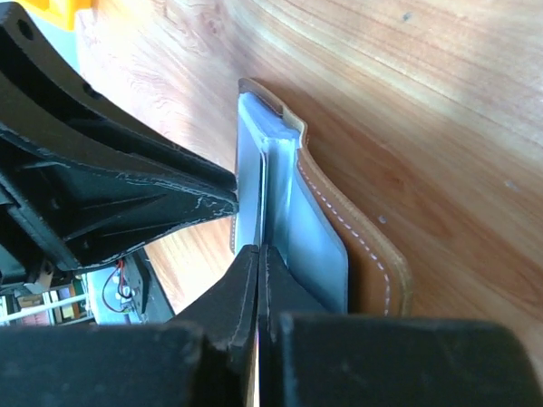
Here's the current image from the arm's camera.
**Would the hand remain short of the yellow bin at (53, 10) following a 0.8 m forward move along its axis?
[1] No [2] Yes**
1

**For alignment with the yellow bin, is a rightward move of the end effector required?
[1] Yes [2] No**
2

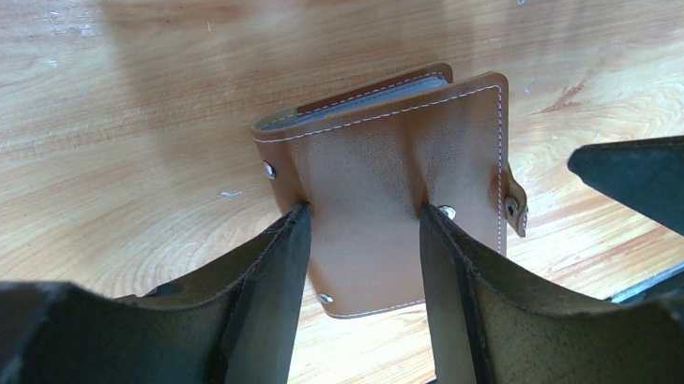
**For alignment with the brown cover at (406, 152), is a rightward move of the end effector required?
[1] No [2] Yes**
2

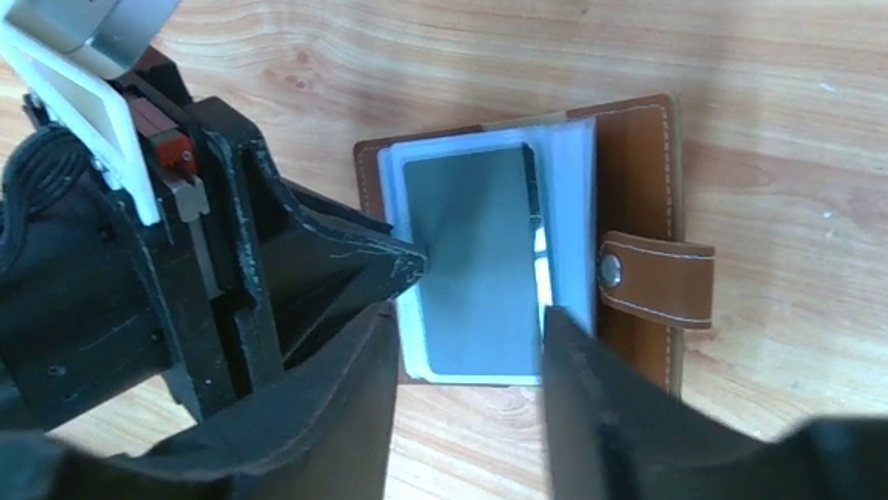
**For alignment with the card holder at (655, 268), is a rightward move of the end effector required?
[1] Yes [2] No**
1

